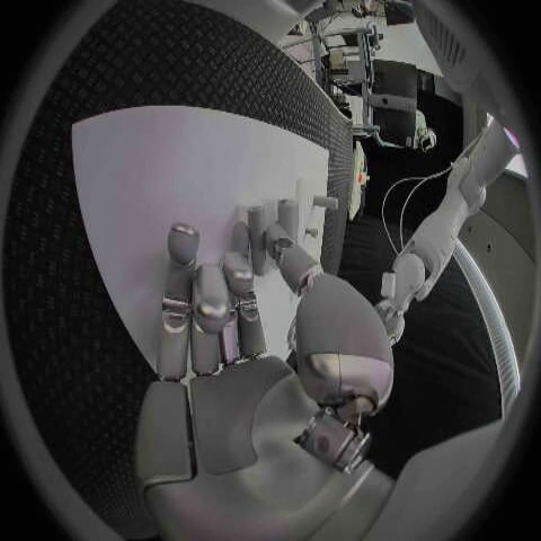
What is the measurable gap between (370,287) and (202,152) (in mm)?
1397

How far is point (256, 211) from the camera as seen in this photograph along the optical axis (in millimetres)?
128

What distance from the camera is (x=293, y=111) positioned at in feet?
0.542

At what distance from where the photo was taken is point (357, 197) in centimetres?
139.7

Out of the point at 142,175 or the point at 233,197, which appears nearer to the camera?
the point at 142,175

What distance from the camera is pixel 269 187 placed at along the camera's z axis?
160 mm

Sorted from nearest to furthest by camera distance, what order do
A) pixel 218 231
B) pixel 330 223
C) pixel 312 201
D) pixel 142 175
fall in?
pixel 142 175
pixel 218 231
pixel 312 201
pixel 330 223

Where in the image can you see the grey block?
(246,239)

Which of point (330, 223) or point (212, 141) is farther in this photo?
point (330, 223)

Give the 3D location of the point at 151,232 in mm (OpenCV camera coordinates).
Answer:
(-74, -19, 79)

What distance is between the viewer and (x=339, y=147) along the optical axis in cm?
36.2

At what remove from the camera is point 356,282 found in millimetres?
1178

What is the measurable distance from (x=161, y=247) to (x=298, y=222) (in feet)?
0.449

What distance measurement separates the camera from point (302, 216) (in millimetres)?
229

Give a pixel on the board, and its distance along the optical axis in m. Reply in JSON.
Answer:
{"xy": [157, 169], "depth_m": 0.071}

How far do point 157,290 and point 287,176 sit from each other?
0.178 meters

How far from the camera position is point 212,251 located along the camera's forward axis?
122mm

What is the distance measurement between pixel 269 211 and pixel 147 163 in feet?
0.417

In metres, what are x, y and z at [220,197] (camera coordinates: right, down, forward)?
(-0.038, -0.047, 0.115)
